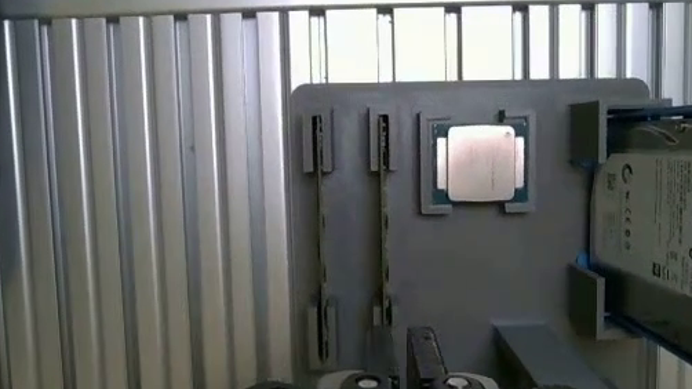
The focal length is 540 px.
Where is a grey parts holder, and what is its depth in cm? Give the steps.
Location: (483, 265)
Opposite edges: (292, 226), (587, 235)
Apparent span = √((587 − 292)² + (235 − 226)²) = 295 px
True span ≈ 17.4 cm
Distance from the camera = focal length × true span ÷ apparent span = 540 × 17.4 ÷ 295 = 31.9 cm
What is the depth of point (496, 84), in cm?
31.3
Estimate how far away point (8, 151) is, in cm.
32.6
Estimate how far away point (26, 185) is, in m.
0.33
